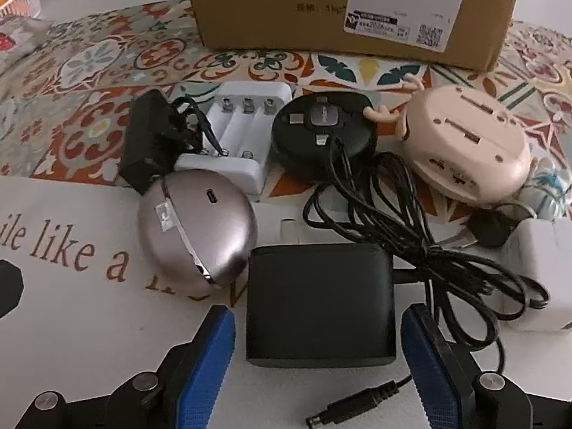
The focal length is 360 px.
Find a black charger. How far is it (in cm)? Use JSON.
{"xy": [145, 148], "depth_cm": 16.2}
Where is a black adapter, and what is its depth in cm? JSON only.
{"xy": [321, 305], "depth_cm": 11.8}
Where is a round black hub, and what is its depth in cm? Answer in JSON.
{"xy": [324, 130], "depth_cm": 16.6}
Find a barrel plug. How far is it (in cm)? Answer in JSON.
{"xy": [353, 404], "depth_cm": 11.7}
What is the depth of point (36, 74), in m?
0.29
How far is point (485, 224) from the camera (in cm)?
15.7
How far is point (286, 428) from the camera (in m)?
0.12
